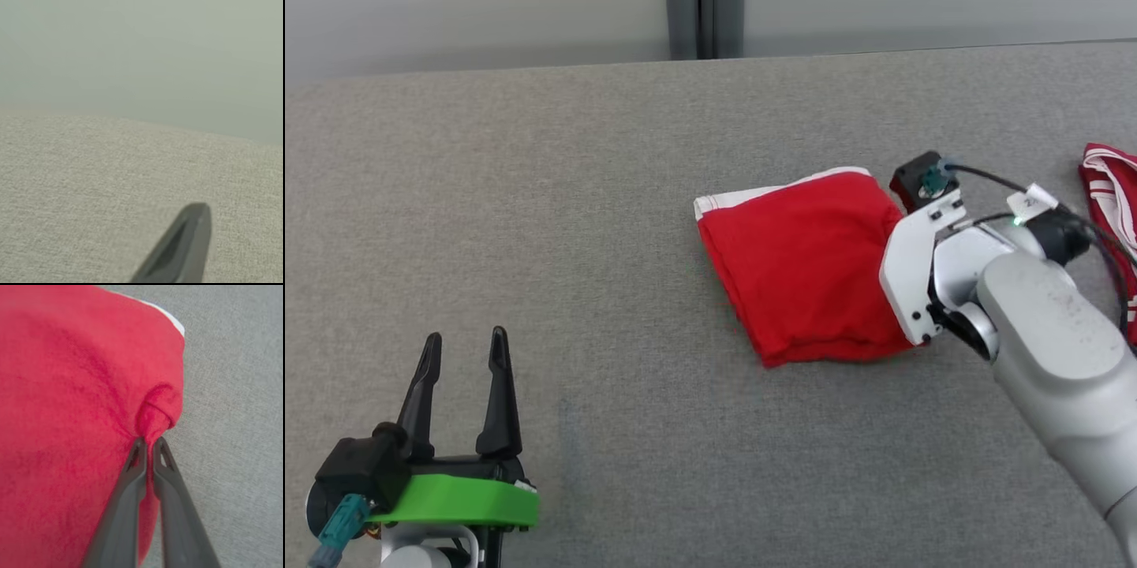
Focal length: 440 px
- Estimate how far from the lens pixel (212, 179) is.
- 34.5 cm
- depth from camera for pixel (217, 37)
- 69.8 cm
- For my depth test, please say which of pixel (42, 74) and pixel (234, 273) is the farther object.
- pixel (42, 74)
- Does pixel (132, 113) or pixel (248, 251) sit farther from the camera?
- pixel (132, 113)
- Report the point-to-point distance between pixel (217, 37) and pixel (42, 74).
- 29.2 cm
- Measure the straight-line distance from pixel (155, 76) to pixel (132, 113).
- 7.8 cm
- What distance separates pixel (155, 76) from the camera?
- 75.2 cm
